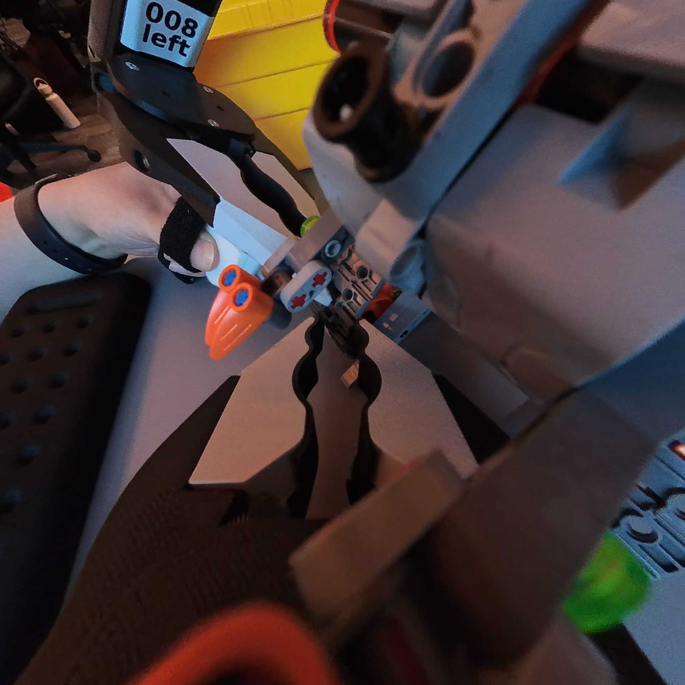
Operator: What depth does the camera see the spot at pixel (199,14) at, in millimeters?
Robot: Roughly 145 mm from the viewpoint.
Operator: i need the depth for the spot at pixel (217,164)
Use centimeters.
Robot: Depth: 13.8 cm.
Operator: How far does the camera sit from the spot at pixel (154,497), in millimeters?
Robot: That's 61 mm.
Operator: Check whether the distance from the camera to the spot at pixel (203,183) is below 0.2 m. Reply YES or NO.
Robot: YES.
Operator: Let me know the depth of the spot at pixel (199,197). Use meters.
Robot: The spot at pixel (199,197) sits about 0.125 m away.
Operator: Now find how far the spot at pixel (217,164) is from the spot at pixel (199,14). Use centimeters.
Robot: Around 8.1 cm, point to point.
